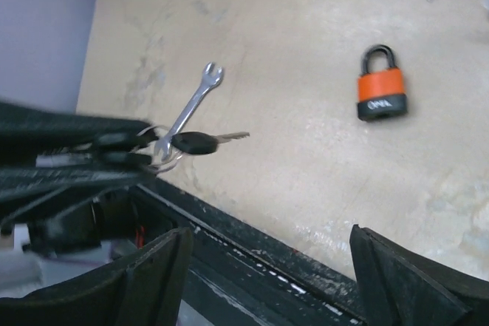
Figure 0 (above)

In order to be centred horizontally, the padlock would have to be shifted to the left.
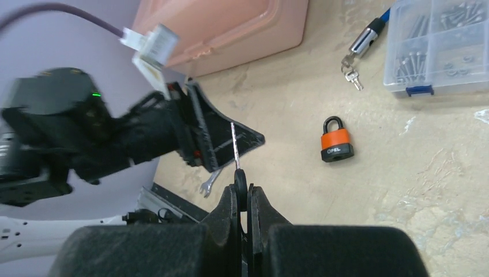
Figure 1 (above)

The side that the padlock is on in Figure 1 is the right.
